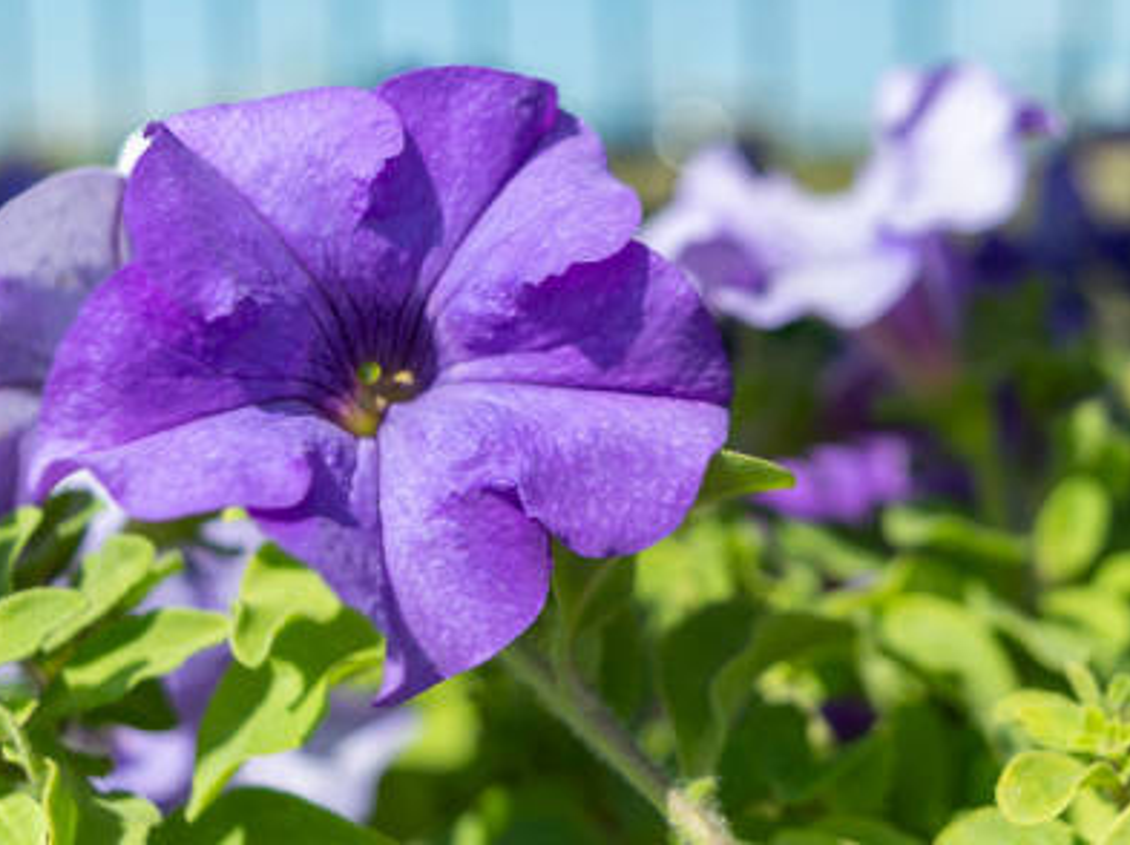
[INFO] max dimension of the petunia petal at (x=565, y=455): 4 centimetres
[INFO] the petunia petal at (x=565, y=455) depth estimate: 30 centimetres
